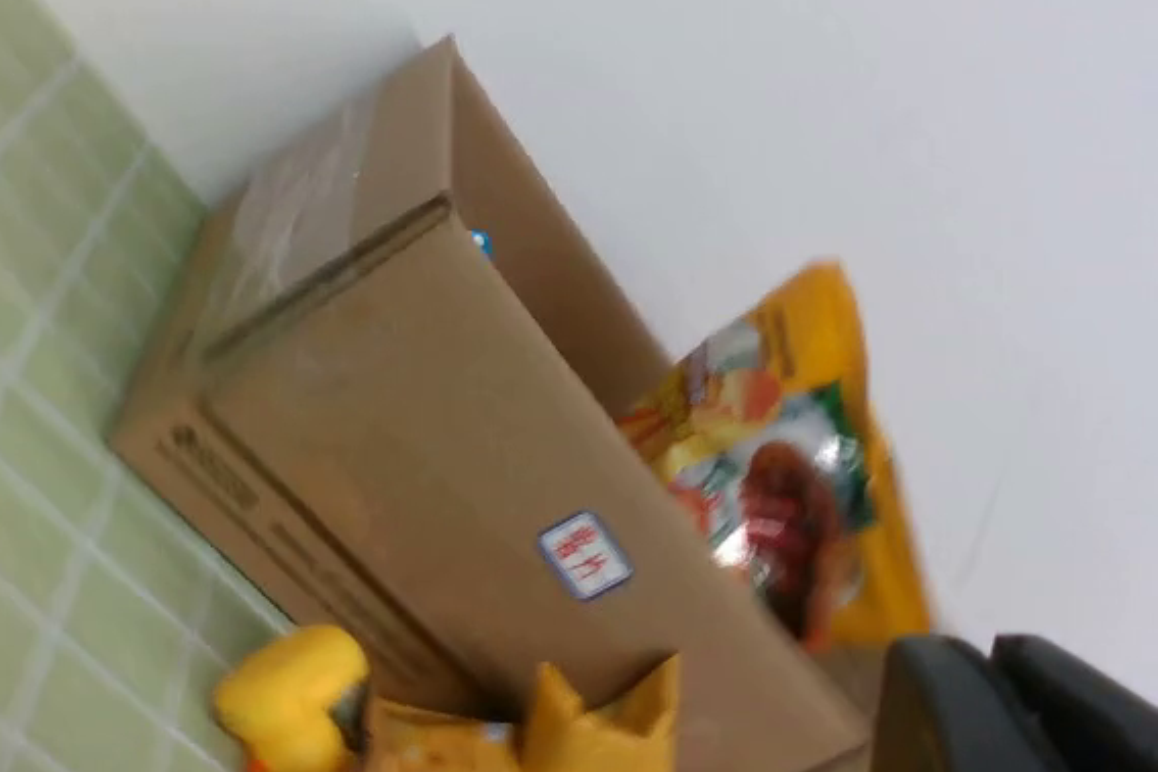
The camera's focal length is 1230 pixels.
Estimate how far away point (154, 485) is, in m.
0.444
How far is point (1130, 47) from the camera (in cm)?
60.5
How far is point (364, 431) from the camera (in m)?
0.431
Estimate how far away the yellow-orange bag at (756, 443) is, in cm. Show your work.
Real size: about 14.7 cm
Endpoints: (728, 326), (803, 640)
Size in pixels = sqrt((803 - 728)^2 + (640 - 326)^2) = 323 px
Distance = focal length * real size / size in pixels = 1230 * 14.7 / 323 = 56.0 cm
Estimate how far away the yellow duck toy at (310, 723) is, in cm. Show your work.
Real size: about 4.8 cm
Endpoints: (270, 643), (334, 771)
Size in pixels = sqrt((334 - 270)^2 + (771 - 643)^2) = 143 px
Distance = focal length * real size / size in pixels = 1230 * 4.8 / 143 = 41.3 cm
